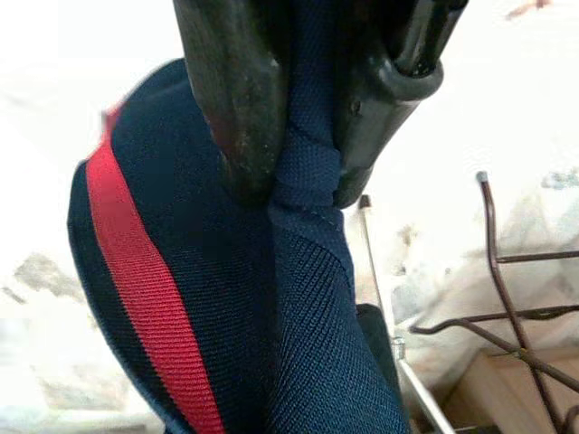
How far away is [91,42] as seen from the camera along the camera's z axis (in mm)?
636

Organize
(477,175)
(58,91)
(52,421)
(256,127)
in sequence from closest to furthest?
(256,127) → (58,91) → (477,175) → (52,421)

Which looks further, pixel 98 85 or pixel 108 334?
pixel 98 85

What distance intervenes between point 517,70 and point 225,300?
95.8cm

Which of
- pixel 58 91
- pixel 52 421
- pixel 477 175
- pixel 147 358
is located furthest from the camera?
pixel 52 421

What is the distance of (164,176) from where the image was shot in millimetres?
113

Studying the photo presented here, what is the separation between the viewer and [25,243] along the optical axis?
82.8cm

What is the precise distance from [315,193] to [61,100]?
78.1 cm

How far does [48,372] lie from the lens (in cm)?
108.3

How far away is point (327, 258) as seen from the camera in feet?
0.252

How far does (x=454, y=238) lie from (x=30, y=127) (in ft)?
3.534

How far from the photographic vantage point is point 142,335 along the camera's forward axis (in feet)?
0.294

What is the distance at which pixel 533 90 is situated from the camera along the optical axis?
835 mm

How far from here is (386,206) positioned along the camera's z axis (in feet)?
3.096

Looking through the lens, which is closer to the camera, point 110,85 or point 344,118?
point 344,118

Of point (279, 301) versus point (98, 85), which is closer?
point (279, 301)

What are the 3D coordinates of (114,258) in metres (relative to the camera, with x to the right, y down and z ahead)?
(-0.049, 0.010, 0.100)

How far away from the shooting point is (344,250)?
0.080 meters

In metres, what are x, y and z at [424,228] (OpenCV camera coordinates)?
(0.380, 0.014, 1.009)

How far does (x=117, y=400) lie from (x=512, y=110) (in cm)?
147.7

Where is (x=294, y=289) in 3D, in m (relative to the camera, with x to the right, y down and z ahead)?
(0.001, 0.015, 0.079)

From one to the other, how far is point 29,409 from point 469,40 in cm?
162.7

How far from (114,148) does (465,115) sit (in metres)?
0.887
